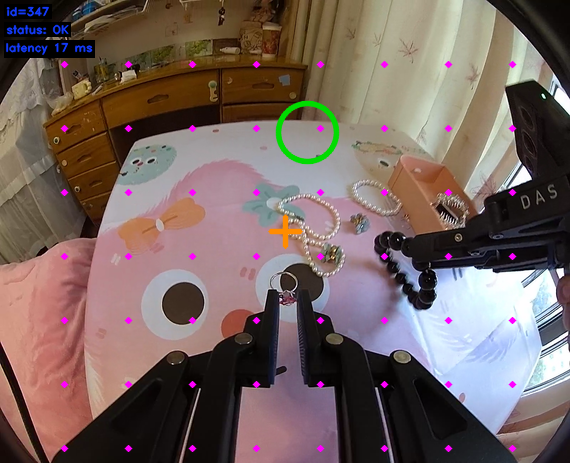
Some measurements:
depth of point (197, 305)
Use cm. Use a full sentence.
From the viewpoint of this photo, point (197, 305) is 17.8 centimeters away.
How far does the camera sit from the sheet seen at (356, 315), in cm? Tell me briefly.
The depth of the sheet seen at (356, 315) is 18.7 centimeters.
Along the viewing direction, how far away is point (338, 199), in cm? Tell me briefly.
The camera sees point (338, 199) at a depth of 27.6 centimeters.
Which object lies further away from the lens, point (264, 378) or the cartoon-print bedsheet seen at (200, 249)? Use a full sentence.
In this photo, of point (264, 378) and the cartoon-print bedsheet seen at (200, 249), the more distant one is the cartoon-print bedsheet seen at (200, 249).
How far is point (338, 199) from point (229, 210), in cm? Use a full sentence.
In the real scene, point (338, 199) and point (229, 210) are separated by 13.8 centimeters, point to point.
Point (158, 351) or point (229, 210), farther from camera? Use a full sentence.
Comparing how far point (158, 351) and point (229, 210) are from the camera, the farther is point (229, 210).
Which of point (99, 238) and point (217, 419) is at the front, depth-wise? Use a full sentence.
Looking at point (99, 238) and point (217, 419), what sits nearer the lens is point (217, 419).
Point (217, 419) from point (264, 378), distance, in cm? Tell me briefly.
The straight-line distance between point (217, 419) and point (264, 378) is 2.6 centimeters.
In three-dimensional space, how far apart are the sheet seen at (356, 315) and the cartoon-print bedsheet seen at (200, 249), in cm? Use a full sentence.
The vector from the sheet seen at (356, 315) to the cartoon-print bedsheet seen at (200, 249) has a length of 16.5 centimeters.
